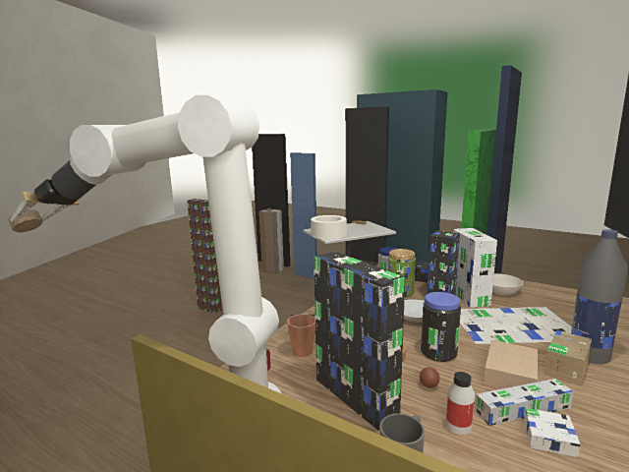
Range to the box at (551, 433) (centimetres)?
71.7 cm

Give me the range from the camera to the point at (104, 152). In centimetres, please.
75.3 cm

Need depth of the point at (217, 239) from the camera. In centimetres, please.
71.0 cm

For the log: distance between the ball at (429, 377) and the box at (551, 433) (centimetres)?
23.4 cm

